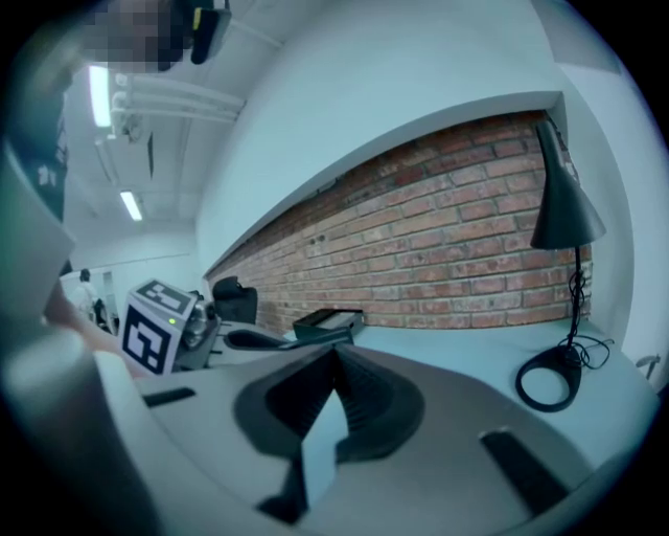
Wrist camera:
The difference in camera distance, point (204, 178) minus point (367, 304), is 1449 millimeters.
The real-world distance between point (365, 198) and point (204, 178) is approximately 3200 millimeters.
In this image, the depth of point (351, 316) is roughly 621 millimeters.
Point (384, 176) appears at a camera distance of 519 millimeters.
